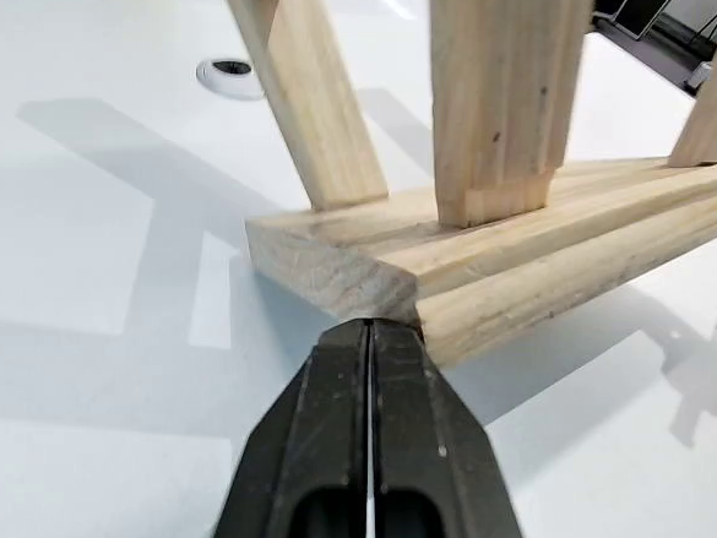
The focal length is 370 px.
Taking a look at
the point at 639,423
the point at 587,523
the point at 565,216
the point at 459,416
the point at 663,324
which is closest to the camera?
the point at 459,416

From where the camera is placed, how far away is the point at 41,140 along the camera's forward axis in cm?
21.8

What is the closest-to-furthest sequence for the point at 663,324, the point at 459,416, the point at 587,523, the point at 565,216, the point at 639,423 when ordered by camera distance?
the point at 459,416 → the point at 565,216 → the point at 587,523 → the point at 639,423 → the point at 663,324

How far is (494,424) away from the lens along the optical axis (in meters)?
0.164

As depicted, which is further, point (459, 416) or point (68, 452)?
point (68, 452)

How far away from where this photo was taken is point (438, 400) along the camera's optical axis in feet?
0.203

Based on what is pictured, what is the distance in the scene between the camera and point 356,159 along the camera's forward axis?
177 millimetres

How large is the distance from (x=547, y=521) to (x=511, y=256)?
0.121 meters

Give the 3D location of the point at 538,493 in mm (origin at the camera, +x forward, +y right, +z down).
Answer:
(148, 76, 95)

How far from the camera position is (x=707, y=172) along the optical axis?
0.160m

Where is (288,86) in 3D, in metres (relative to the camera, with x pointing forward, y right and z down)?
(0.161, -0.029, -0.074)

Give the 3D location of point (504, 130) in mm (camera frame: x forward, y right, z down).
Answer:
(113, 43, -40)

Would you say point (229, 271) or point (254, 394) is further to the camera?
point (229, 271)

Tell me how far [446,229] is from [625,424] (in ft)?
0.509

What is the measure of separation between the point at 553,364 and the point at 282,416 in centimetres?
17.8

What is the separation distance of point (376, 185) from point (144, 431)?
0.142m

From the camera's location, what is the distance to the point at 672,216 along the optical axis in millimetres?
129

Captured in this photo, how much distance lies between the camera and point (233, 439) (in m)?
0.135

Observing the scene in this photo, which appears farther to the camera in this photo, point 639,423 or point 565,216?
point 639,423

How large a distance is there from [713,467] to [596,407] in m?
0.066

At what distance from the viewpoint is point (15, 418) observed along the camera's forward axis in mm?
124

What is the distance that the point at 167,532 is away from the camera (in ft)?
0.369

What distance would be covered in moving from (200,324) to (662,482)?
0.741 feet
